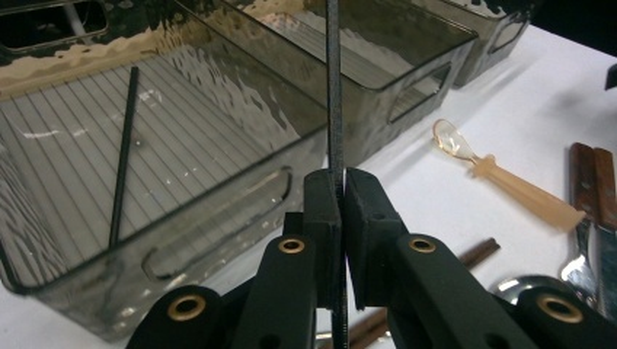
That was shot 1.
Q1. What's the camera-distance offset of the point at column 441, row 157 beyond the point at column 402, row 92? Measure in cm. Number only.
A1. 5.3

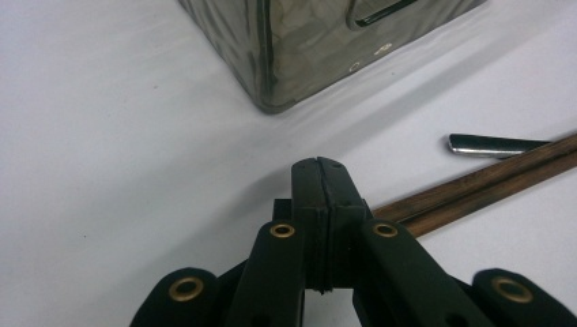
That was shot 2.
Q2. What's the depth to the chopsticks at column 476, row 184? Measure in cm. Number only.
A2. 11.9

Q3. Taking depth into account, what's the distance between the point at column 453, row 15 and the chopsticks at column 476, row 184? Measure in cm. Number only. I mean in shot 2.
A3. 9.4

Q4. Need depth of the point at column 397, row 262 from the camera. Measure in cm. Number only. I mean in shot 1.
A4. 6.9

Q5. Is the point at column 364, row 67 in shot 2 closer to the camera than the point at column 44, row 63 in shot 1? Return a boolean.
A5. True

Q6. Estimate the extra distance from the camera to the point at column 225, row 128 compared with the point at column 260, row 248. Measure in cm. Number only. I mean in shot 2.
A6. 6.5

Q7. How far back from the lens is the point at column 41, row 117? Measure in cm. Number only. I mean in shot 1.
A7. 25.6

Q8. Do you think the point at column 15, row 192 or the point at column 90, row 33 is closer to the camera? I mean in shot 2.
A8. point at column 15, row 192

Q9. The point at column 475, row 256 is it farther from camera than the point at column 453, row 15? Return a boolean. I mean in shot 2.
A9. False

